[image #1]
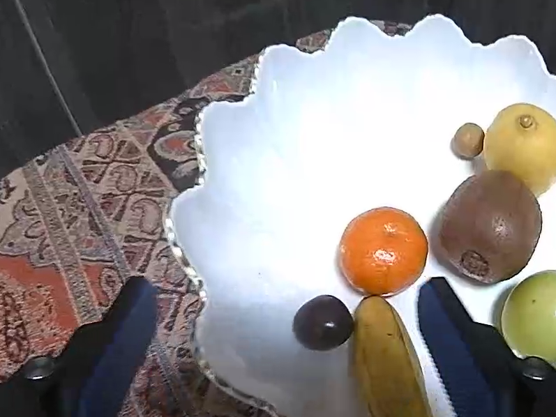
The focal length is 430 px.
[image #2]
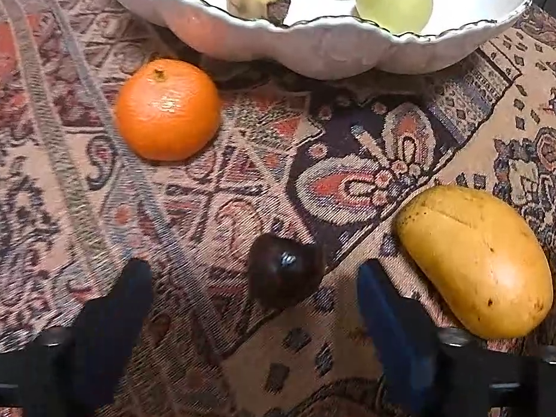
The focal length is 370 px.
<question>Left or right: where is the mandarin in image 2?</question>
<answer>left</answer>
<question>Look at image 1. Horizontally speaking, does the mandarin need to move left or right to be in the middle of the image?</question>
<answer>left</answer>
